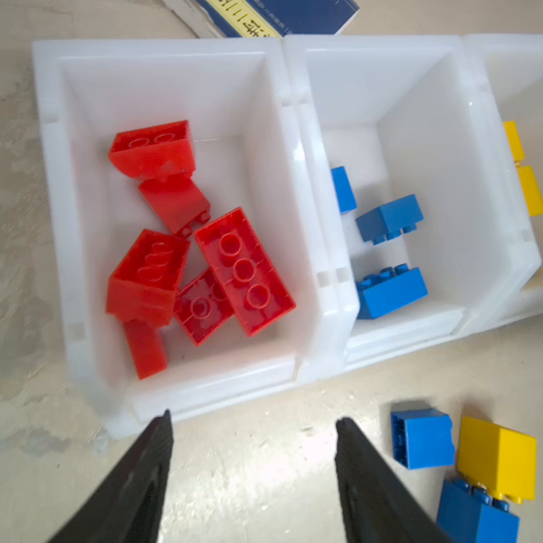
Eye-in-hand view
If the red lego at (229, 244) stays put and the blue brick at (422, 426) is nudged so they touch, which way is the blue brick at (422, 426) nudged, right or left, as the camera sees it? Left.
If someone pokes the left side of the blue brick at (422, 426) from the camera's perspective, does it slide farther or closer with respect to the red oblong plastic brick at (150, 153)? Farther.
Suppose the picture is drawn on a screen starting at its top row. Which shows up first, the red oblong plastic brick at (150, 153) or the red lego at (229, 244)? The red oblong plastic brick.
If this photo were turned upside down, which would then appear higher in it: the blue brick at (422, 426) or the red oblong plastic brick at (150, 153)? The blue brick.
